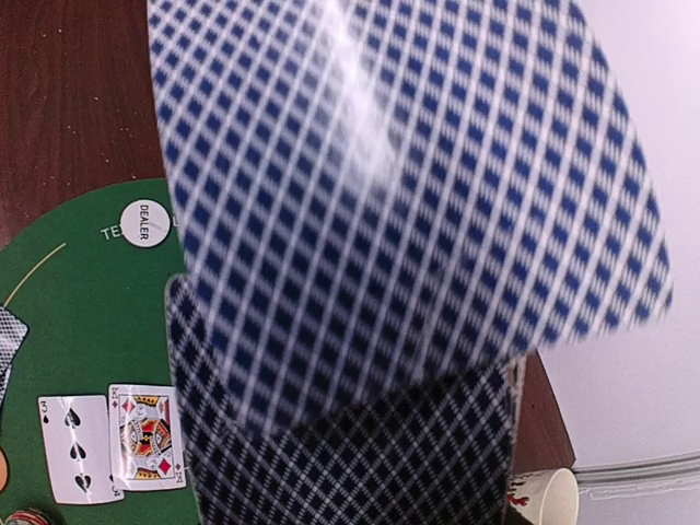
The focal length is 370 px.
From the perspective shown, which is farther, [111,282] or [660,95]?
[660,95]

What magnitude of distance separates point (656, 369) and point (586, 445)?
0.686 ft

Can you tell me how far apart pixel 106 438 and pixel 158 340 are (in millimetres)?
94

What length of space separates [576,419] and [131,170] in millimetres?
772

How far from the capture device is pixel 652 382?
1.457 ft

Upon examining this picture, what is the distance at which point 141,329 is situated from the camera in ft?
0.885

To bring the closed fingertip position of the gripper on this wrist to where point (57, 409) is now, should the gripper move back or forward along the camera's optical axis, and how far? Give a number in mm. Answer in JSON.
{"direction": "forward", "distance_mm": 109}

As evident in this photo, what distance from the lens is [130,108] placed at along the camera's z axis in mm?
330

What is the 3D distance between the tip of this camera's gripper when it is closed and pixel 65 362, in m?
0.265

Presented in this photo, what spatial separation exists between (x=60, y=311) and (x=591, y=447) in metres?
0.807

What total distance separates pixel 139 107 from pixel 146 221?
5.64 inches

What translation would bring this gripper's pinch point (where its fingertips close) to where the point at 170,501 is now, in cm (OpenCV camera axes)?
(-14.9, 13.8, 13.5)

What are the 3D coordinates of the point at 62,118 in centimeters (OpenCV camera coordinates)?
(-29.9, -14.5, 27.9)

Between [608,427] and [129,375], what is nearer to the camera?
[129,375]

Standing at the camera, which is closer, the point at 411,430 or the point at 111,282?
the point at 411,430

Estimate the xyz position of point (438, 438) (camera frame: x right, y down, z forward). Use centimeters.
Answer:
(1.3, 2.8, 5.2)

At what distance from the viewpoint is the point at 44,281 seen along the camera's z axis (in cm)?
23.1

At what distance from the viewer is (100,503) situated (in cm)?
19.3

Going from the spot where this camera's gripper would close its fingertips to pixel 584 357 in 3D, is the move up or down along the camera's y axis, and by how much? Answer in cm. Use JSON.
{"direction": "down", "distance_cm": 11.0}

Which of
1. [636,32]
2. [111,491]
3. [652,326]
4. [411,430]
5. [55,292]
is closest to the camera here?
[411,430]

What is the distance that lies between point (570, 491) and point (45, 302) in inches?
21.27

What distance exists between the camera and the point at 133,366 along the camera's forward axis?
255 mm

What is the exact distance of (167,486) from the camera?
228 millimetres

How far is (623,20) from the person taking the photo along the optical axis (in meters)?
0.360

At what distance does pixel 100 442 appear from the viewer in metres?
0.212

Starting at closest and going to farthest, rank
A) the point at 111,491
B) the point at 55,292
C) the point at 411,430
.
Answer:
the point at 411,430
the point at 111,491
the point at 55,292

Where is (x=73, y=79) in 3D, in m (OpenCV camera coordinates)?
(-0.313, -0.201, 0.296)
